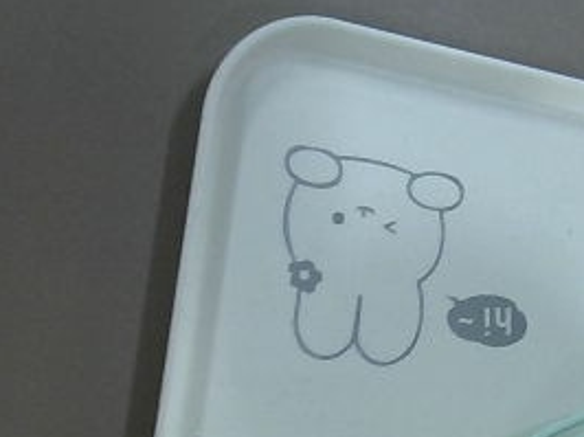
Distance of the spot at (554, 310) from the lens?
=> 332 millimeters
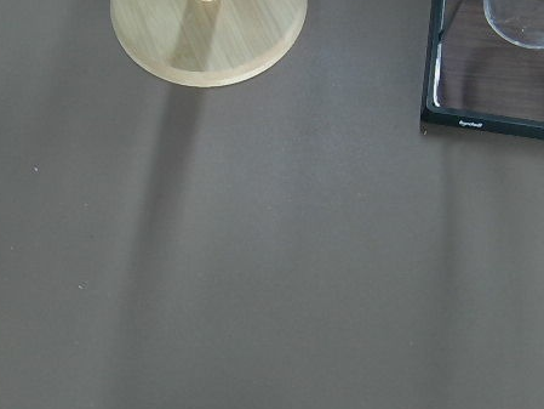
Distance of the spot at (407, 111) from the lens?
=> 402 millimeters
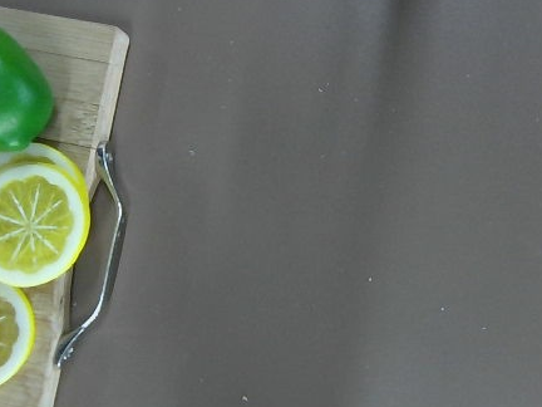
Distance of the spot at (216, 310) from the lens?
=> 309 millimeters
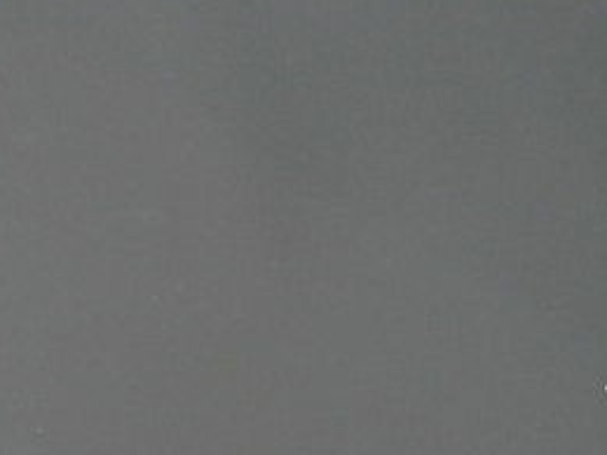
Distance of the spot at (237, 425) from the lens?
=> 279 millimeters
